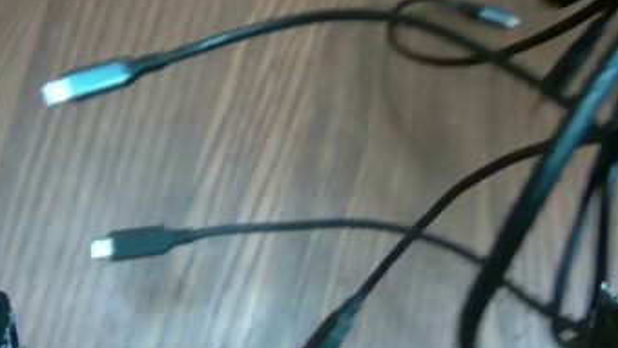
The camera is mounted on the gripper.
camera range to the point at column 70, row 230	12 inches.
depth reading for the point at column 48, row 290	12 inches.
the point at column 86, row 215 ↔ the point at column 345, row 296 distance	6 inches.
direct distance the point at column 489, row 337–the point at column 33, row 303	9 inches.
viewer distance to the point at column 489, row 337	13 inches.
distance from camera to the point at column 86, row 215	12 inches.
